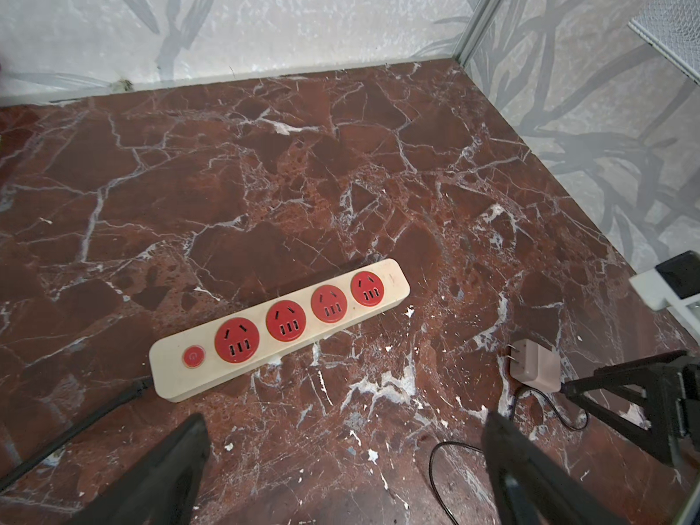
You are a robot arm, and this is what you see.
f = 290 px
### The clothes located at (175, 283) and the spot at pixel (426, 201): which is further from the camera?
Not visible.

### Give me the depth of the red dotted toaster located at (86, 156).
No red dotted toaster in view.

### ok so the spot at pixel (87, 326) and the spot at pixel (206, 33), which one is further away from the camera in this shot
The spot at pixel (206, 33).

